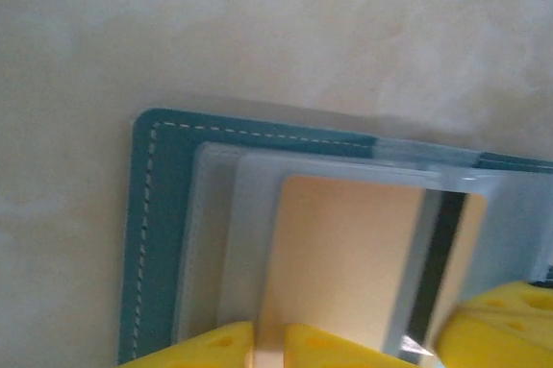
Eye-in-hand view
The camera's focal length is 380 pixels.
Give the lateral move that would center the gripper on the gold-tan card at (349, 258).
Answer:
2.1cm right.
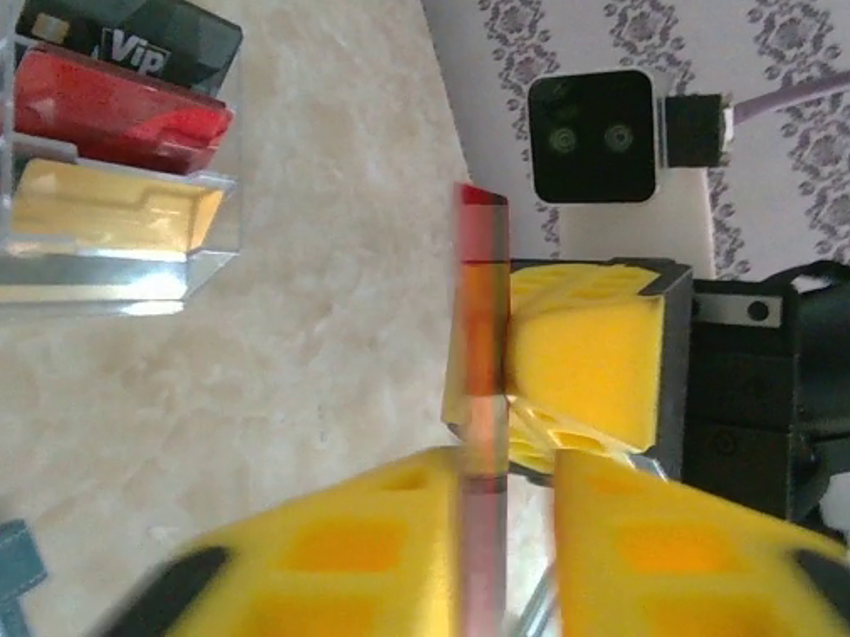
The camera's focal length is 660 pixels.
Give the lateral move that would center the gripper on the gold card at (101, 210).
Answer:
15.6cm left.
